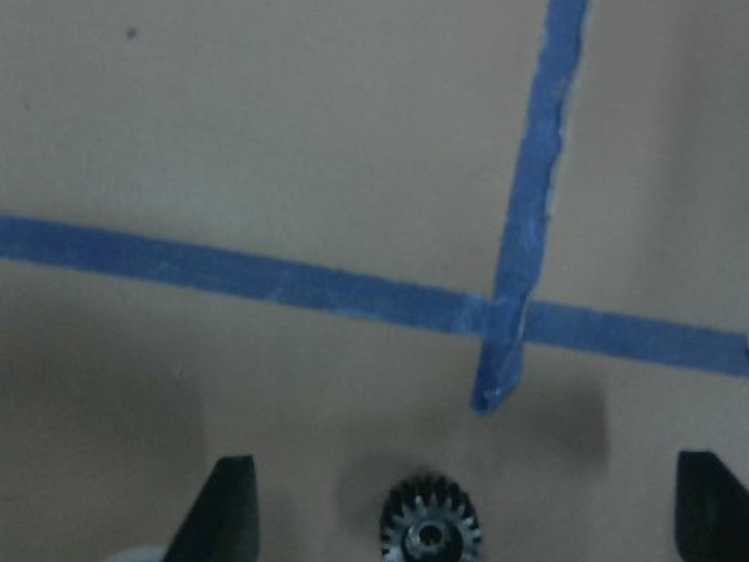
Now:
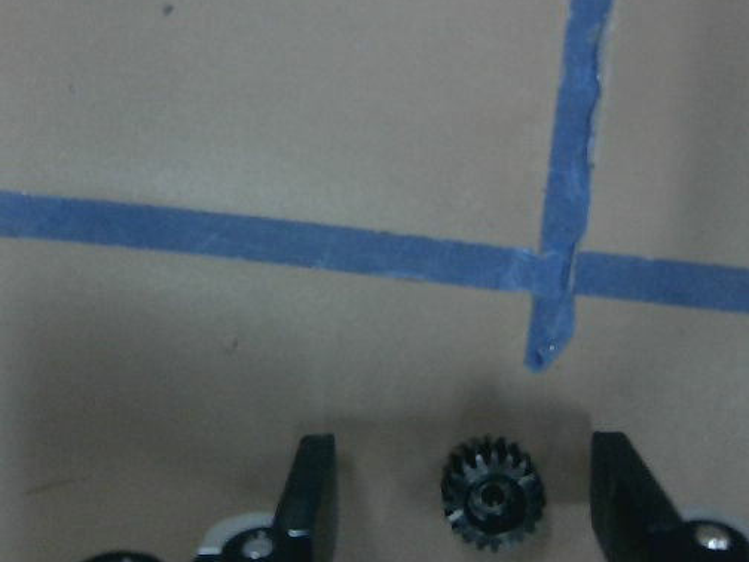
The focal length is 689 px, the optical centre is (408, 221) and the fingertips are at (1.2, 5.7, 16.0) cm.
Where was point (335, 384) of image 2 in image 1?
[281, 418]
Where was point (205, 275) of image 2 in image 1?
[155, 302]
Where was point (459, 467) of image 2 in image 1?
[399, 506]
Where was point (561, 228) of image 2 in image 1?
[514, 276]
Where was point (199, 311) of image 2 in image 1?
[147, 338]
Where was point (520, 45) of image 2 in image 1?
[486, 95]
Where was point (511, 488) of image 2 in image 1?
[449, 530]
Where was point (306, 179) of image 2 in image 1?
[263, 212]
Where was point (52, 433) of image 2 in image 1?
out of view
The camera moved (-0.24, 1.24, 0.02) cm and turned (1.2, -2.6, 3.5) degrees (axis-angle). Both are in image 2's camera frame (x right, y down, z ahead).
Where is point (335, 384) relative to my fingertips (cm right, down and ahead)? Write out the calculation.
In image 1: (281, 418)
Lens distortion: small
Without the rotation = (281, 418) rotated by (-1.2, 2.6, -3.5) degrees = (325, 439)
Parallax in y = 439 - 384 = 55 px
Pixels from centre = 439 - 221 = 218 px
Depth = (focal length * move down - pixels from centre * move ahead) / parallax = (689 * 1.24 - 218 * 0.02) / 55 = (854.36 - 4.36) / 55 = 850 / 55 = 15.5 cm
Right of the camera = (x - centre x) * depth / focal length = (335 - 408) * 15.5 / 689 = -1.6 cm
Down from the camera = (y - centre y) * depth / focal length = (384 - 221) * 15.5 / 689 = 3.7 cm
Offset = (right, down, depth) - fingertips = (-1.6, 3.7, 15.5) - (1.2, 5.7, 16.0) = (-2.8, -2.0, -0.5) cm
Would the fingertips close on that exact spot? no
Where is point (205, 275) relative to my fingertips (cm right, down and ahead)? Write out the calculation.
In image 1: (155, 302)
Lens distortion: small
Without the rotation = (155, 302) rotated by (-1.2, 2.6, -3.5) degrees = (195, 329)
Parallax in y = 329 - 275 = 54 px
Pixels from centre = 329 - 221 = 108 px
Depth = (focal length * move down - pixels from centre * move ahead) / parallax = (689 * 1.24 - 108 * 0.02) / 54 = (854.36 - 2.16) / 54 = 852.2 / 54 = 15.8 cm
Right of the camera = (x - centre x) * depth / focal length = (205 - 408) * 15.8 / 689 = -4.7 cm
Down from the camera = (y - centre y) * depth / focal length = (275 - 221) * 15.8 / 689 = 1.2 cm
Offset = (right, down, depth) - fingertips = (-4.7, 1.2, 15.8) - (1.2, 5.7, 16.0) = (-5.9, -4.5, -0.2) cm
Would the fingertips close on that exact spot? no
